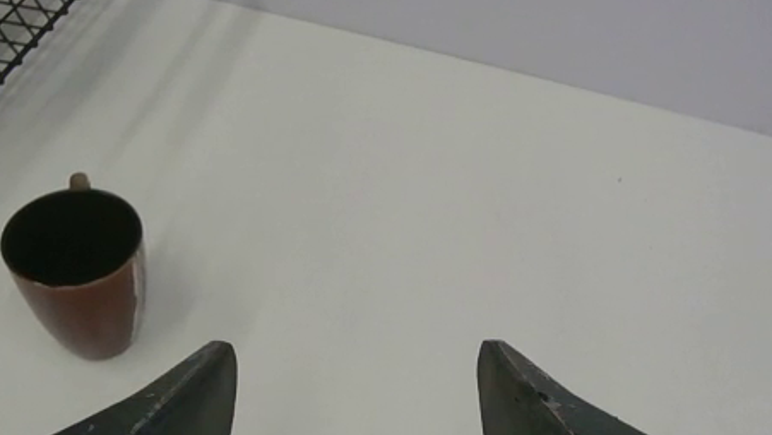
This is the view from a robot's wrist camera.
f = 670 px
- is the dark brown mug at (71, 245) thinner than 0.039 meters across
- No.
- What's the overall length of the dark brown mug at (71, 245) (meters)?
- 0.090 meters.
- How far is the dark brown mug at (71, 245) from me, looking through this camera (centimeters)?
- 36.6 centimeters.
